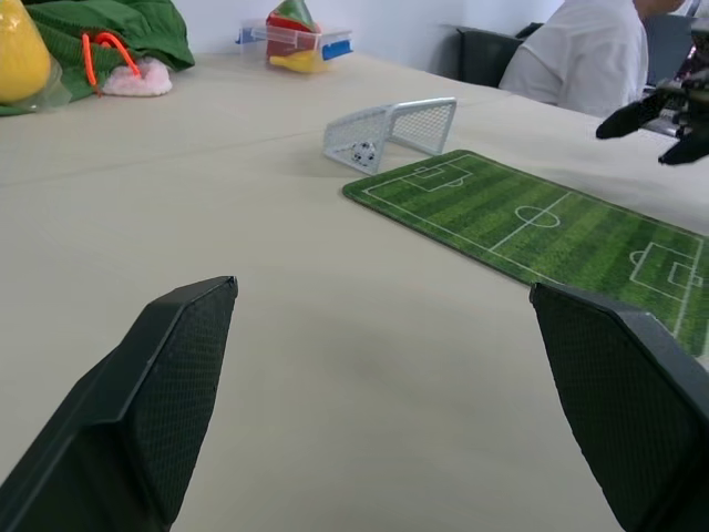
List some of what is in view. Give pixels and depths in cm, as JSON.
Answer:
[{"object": "seated person", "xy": [583, 55], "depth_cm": 107.7}, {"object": "ball", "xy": [359, 156], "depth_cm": 35.7}]

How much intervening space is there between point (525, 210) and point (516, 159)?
14.0 centimetres

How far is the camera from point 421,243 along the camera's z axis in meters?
0.273

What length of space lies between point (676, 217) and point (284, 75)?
0.542 meters

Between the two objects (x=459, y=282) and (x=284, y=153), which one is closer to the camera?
(x=459, y=282)

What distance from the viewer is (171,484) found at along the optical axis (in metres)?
0.067

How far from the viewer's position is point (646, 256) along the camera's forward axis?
0.295 m

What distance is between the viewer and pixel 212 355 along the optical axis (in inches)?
3.35

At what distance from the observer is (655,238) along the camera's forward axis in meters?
0.324

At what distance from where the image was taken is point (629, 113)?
413 mm

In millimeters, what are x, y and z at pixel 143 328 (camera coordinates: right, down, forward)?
(-34, 10, 69)

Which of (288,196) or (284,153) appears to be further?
(284,153)

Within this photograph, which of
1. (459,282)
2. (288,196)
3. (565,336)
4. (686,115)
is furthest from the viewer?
(686,115)

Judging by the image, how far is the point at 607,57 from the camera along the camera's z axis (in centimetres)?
104.5

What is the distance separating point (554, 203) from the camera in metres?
0.358

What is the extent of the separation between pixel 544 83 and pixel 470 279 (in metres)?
1.129

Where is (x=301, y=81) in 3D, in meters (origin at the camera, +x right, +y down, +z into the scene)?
(-0.079, -0.276, 0.644)

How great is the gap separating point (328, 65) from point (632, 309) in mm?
748
